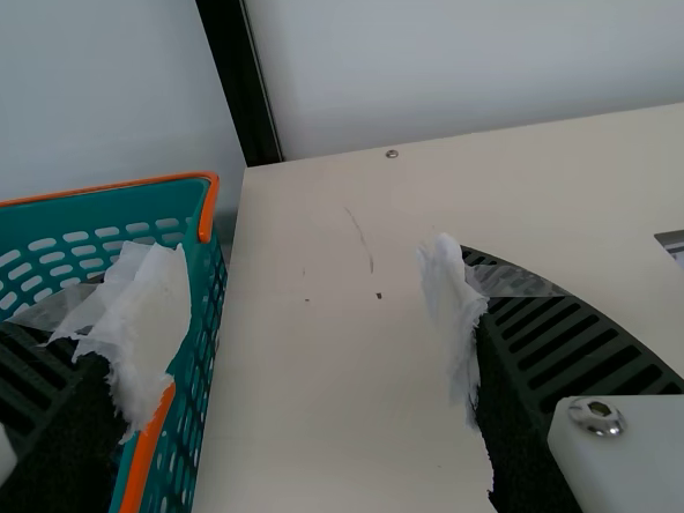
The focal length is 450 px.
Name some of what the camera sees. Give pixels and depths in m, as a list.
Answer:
- basket (209, 298): 0.336 m

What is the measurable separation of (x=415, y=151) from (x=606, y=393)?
410 millimetres

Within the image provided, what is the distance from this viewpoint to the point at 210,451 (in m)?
0.273

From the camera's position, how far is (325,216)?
409 millimetres

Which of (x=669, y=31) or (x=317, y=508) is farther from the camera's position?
(x=669, y=31)

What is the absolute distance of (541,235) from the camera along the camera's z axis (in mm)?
363

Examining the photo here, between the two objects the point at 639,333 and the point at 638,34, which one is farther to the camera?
the point at 638,34

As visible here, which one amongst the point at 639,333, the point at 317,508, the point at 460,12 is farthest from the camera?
the point at 460,12

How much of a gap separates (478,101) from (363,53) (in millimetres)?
138

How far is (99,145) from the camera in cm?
50.3

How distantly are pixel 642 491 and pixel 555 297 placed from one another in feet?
0.151

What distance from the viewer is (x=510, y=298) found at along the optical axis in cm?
9.9

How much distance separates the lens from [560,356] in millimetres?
83

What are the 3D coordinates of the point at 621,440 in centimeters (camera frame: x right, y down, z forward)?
(3.9, 2.6, 6.3)

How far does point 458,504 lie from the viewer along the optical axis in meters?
0.237

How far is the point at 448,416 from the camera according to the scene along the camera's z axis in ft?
0.888

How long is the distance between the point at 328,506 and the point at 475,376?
7.35 inches

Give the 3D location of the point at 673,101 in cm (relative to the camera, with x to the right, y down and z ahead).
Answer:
(37.2, -17.5, 50.0)
